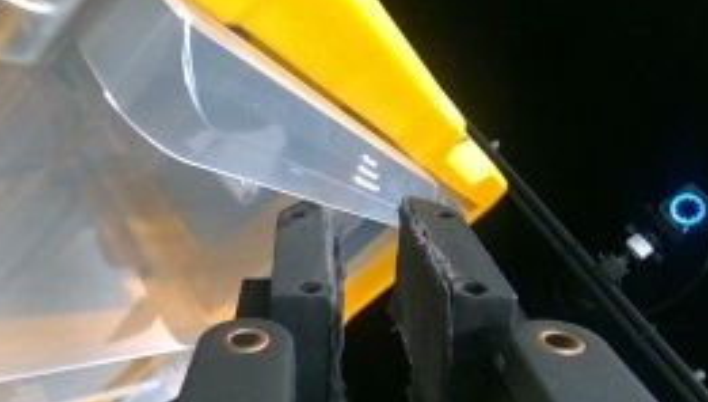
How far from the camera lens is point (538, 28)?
1205 millimetres

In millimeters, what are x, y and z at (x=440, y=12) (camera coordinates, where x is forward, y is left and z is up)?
(1294, -185, 406)

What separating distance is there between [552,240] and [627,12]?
0.449m

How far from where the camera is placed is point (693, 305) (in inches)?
42.00

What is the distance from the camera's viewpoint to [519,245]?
116.2 centimetres

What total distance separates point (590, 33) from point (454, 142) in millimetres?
1124

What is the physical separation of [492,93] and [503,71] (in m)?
0.048

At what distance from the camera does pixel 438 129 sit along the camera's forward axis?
15.3cm

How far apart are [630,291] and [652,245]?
9.2cm

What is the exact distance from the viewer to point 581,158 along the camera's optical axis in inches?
45.18

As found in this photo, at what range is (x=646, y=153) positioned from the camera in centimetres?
110.7

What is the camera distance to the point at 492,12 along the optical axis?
124.7 centimetres

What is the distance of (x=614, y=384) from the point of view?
6.3 cm

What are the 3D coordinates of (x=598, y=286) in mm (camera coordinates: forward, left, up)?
(1088, -438, -155)

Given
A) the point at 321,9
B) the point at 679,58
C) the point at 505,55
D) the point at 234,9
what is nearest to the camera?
the point at 234,9

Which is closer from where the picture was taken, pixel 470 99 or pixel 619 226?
pixel 619 226

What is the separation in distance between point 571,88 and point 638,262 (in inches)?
13.75

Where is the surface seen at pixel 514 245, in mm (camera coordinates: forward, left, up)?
(1167, -309, -88)

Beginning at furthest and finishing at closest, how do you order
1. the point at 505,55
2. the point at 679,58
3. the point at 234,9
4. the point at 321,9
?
the point at 505,55
the point at 679,58
the point at 321,9
the point at 234,9

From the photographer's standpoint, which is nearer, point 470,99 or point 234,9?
point 234,9

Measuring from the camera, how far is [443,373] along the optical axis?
0.080m

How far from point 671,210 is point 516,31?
45.2 centimetres
